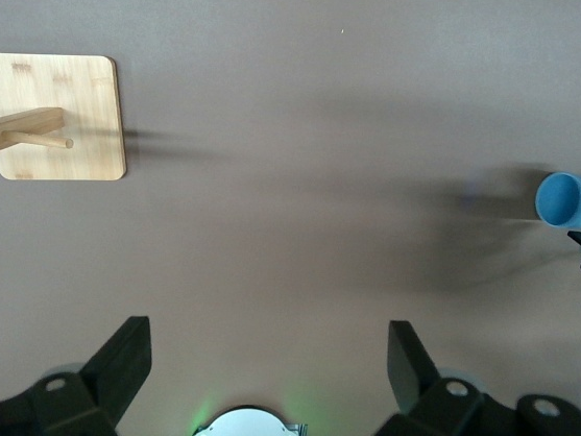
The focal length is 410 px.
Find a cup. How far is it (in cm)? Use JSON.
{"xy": [571, 200], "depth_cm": 56.4}
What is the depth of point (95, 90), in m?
0.507
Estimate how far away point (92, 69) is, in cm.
49.8
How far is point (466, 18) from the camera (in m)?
0.524
